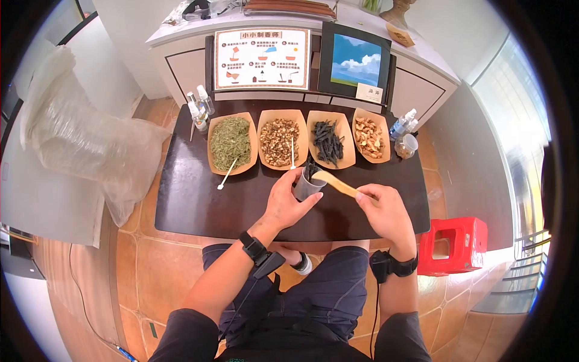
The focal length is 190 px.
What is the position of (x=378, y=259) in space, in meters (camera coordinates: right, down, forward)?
(0.176, 0.121, 0.261)

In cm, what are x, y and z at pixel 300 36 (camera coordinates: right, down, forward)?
(7.9, -45.4, 41.0)

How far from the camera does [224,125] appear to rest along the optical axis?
44.0cm

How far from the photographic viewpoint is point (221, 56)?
1.460 feet

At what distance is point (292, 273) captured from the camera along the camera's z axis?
0.906 m

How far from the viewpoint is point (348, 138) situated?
451 millimetres

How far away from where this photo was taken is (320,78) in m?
0.479

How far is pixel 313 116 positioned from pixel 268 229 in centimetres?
30.7

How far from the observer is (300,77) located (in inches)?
19.30

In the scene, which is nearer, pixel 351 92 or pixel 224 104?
pixel 351 92

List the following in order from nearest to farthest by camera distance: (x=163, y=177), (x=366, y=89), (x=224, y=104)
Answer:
(x=163, y=177)
(x=366, y=89)
(x=224, y=104)

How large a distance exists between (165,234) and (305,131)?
38.71 inches

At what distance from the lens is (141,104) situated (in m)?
1.171

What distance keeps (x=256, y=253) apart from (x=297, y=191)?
0.155 metres

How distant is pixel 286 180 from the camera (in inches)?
14.32

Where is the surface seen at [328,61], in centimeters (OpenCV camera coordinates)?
(16.3, -38.2, 44.3)

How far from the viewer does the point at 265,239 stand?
14.04 inches

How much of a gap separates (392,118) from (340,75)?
246 millimetres

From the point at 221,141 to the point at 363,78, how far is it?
1.564 feet

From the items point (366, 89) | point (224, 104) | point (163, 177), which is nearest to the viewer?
point (163, 177)

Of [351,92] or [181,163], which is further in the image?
[351,92]

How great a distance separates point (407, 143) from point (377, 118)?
0.120m
